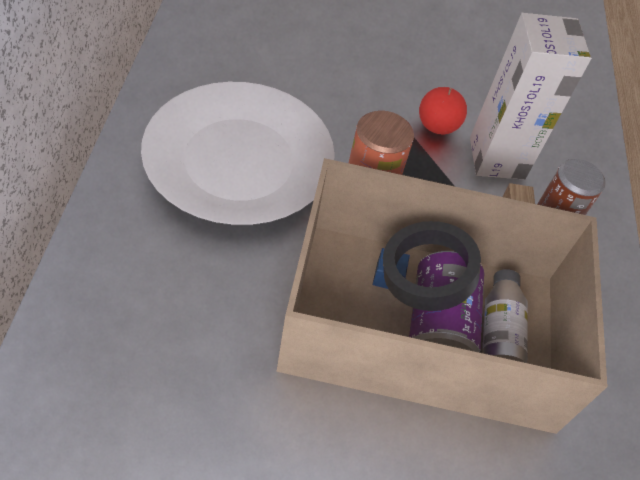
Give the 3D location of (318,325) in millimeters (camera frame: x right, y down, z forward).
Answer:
(-1, 79, 650)

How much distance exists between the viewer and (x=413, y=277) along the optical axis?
83.0cm

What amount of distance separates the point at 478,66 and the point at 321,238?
419 millimetres

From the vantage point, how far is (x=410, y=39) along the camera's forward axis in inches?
42.90

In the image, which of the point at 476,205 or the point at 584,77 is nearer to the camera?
the point at 476,205

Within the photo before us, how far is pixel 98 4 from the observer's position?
3.804 feet

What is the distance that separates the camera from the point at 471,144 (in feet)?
3.178

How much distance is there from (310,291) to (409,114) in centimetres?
33.2

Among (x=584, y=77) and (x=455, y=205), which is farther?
(x=584, y=77)

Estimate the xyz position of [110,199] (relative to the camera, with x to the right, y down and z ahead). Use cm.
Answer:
(-25.1, -4.9, 84.7)

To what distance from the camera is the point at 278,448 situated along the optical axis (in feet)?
2.284

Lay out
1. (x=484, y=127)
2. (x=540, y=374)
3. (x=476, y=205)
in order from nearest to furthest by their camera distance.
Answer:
(x=540, y=374), (x=476, y=205), (x=484, y=127)

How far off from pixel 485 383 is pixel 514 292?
0.450ft

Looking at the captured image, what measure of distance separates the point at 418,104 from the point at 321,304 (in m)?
0.368

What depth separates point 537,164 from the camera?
965mm

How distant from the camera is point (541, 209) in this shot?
0.758 meters

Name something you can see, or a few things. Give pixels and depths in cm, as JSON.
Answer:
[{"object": "bottle", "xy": [506, 318], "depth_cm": 75.7}]

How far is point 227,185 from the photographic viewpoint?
0.875m
